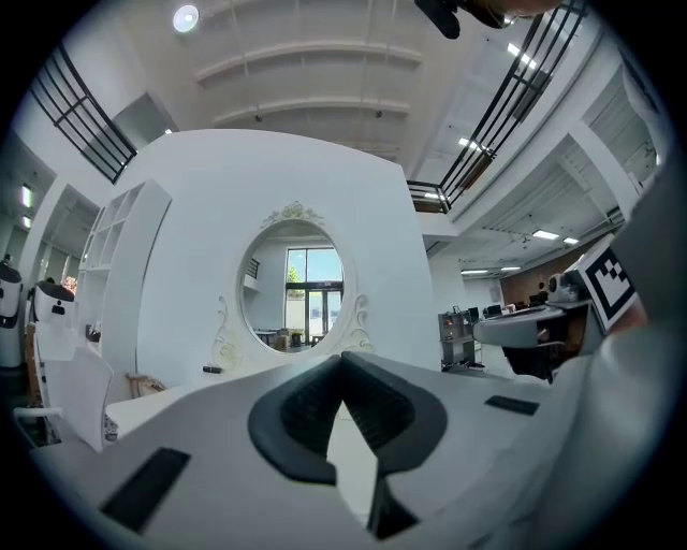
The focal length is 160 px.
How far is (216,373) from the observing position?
18.93 inches

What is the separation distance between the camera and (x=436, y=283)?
3.42 m

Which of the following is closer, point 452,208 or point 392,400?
point 392,400

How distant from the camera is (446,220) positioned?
2.64 metres

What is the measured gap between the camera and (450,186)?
2.82 meters

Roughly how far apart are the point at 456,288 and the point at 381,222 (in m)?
3.80

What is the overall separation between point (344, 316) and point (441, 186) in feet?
12.45

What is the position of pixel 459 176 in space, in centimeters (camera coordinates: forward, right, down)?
(264.8, 244.6, -197.6)

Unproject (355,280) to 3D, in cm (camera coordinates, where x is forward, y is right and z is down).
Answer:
(62.9, 5.3, 3.7)

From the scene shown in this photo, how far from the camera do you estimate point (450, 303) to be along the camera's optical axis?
334.3 centimetres

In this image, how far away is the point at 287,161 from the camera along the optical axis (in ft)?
2.92

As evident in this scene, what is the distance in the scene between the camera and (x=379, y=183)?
0.88 metres

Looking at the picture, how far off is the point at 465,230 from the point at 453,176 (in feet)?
4.64

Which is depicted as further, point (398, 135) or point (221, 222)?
point (398, 135)

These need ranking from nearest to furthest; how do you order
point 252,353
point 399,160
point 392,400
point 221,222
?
point 392,400 → point 252,353 → point 221,222 → point 399,160

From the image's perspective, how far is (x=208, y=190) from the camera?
80.0 centimetres

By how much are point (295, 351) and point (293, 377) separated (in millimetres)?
571

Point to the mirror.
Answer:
(292, 305)
